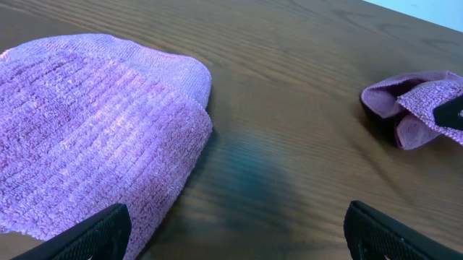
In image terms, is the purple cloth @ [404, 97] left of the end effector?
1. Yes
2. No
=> 2
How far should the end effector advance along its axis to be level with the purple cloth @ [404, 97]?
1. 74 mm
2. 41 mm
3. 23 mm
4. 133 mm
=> 4
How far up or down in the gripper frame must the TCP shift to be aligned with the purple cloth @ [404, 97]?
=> 6 mm up
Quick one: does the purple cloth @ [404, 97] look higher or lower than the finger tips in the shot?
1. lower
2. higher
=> 2
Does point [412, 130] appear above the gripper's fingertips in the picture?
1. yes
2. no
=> 1
